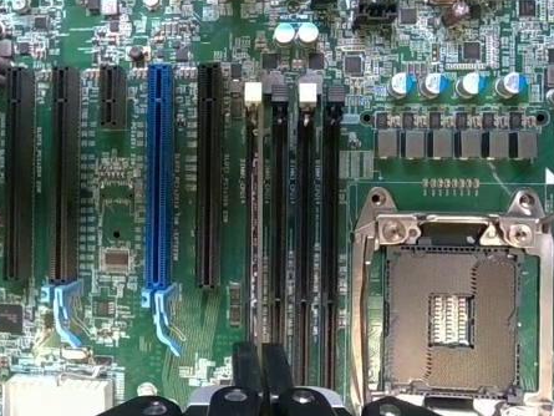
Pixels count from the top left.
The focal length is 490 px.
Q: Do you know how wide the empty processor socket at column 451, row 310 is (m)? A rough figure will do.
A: 0.05 m
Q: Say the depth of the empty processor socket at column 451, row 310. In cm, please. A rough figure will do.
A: 19 cm
